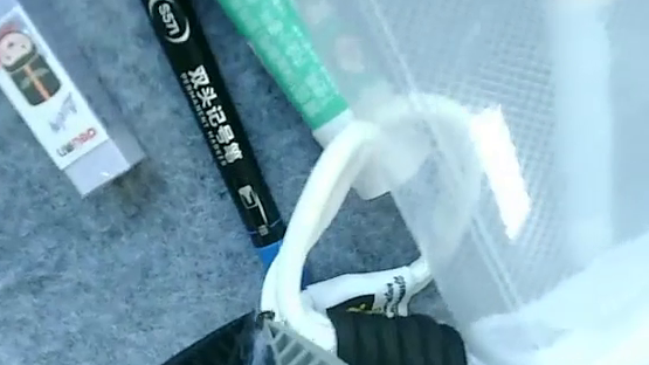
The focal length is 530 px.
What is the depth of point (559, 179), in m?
0.138
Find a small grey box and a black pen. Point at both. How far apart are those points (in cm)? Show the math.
Small grey box: at (30, 71), depth ≈ 12.6 cm
Black pen: at (207, 96), depth ≈ 13.1 cm
Gap in the image plane ≈ 4.1 cm
Depth gap = 13.1 − 12.6 = 0.5 cm
Straight-line distance = √(gap in the image plane² + depth gap²) = √(4.1² + 0.5²) = 4.1 cm
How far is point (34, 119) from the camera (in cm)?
12.9
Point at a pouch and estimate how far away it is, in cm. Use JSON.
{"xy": [532, 190], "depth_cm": 13.9}
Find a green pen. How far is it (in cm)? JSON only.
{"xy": [275, 36], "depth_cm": 11.9}
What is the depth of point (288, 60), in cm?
12.1
